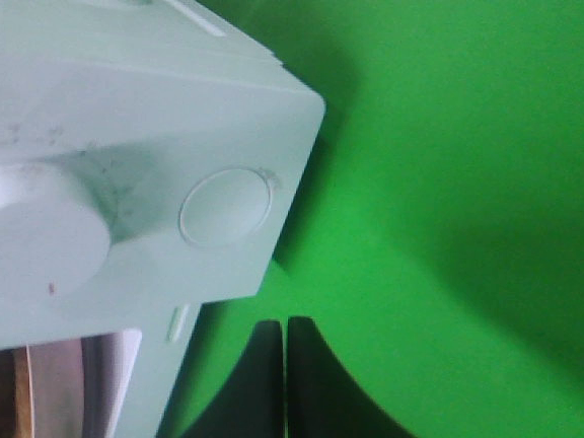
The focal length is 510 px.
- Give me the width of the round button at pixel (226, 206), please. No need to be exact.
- ~3 cm.
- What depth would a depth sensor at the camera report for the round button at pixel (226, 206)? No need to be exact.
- ~17 cm.
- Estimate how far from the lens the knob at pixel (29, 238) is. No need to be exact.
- ~12 cm.
